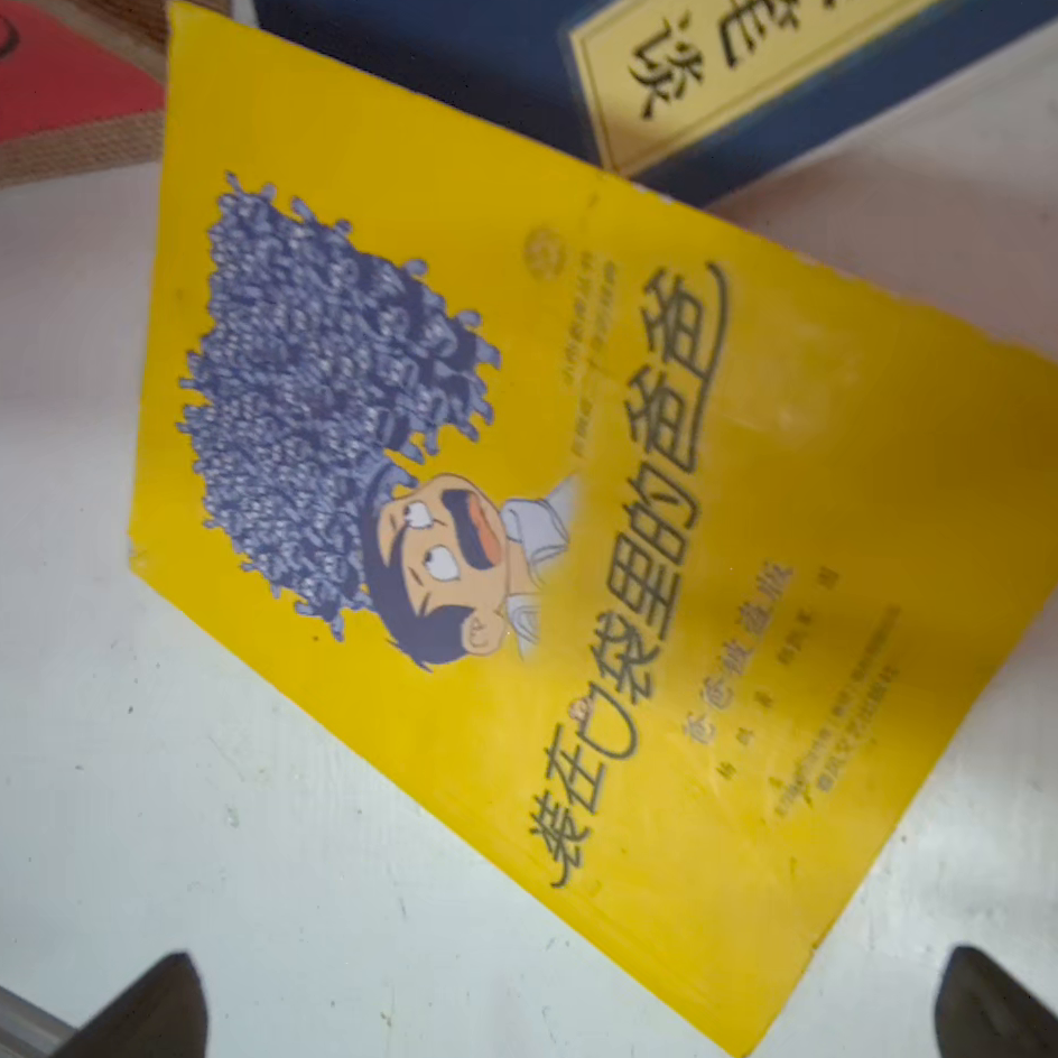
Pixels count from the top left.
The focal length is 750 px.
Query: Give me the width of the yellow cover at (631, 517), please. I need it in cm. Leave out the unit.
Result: 14.1
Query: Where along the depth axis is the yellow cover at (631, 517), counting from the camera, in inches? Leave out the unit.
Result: 6.0
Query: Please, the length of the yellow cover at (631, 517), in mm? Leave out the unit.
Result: 212
